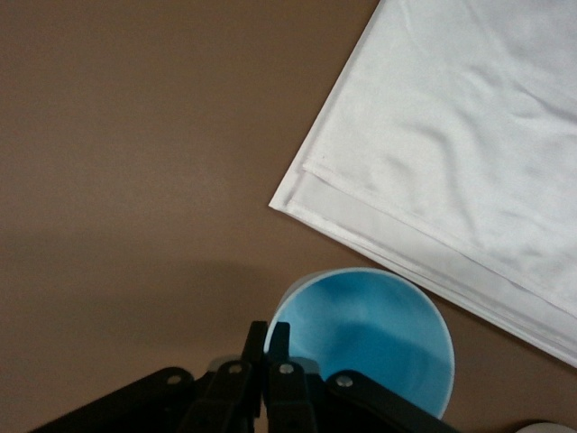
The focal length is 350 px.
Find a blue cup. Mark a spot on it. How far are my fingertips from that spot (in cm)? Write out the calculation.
Where the fingertips would meet: pixel (269, 352), depth ≈ 16.4 cm
Blue cup: pixel (370, 329), depth ≈ 19.7 cm
Ahead = object depth − fingertip depth = 19.7 − 16.4 = 3.3 cm
Right of the fingertips ≈ 5.5 cm
Down from the fingertips ≈ -0.1 cm
Total distance = √(ahead² + right² + down²) = √(3.3² + 5.5² + (-0.1)²) = 6.4 cm
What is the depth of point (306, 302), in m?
0.209
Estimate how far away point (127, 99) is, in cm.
30.5
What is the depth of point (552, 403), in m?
0.301
